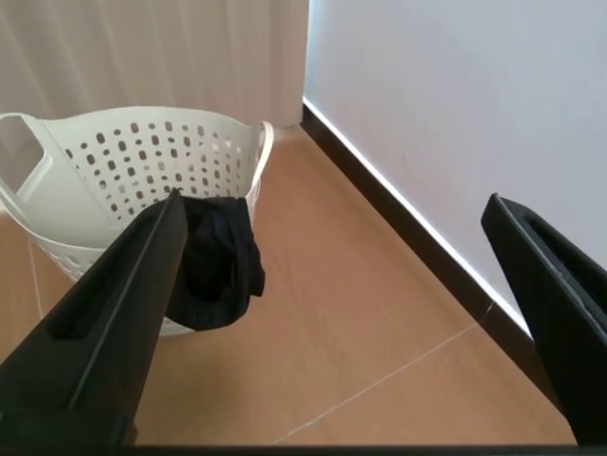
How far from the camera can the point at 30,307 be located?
0.778 meters

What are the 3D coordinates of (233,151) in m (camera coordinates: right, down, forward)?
(-0.135, -0.148, 0.789)

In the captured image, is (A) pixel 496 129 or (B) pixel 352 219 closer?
(A) pixel 496 129

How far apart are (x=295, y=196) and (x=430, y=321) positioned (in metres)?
0.431

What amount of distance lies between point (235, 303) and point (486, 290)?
48.1 centimetres

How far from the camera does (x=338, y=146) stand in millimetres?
1023

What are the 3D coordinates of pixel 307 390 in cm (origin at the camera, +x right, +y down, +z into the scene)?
(0.8, 28.6, 71.7)

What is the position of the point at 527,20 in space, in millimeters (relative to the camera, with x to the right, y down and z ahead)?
(291, -268, 521)

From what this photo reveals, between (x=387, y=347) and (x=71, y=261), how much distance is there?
558 mm

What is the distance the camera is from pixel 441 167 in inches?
29.81

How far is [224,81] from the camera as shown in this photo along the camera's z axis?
3.661ft

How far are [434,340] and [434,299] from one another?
9.0 cm

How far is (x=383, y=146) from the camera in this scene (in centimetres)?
86.7

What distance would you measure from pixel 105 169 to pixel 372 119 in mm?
573

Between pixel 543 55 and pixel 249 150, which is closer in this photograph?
pixel 543 55

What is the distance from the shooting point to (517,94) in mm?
574

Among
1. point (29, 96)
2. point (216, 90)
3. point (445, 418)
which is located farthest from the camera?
point (216, 90)

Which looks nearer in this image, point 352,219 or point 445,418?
point 445,418

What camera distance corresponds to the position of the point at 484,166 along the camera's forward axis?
67.4cm

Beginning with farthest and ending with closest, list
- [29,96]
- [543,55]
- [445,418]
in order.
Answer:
[29,96], [445,418], [543,55]

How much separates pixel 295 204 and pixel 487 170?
1.523 feet

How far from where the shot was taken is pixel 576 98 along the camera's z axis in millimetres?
513

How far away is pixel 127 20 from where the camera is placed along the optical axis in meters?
0.872
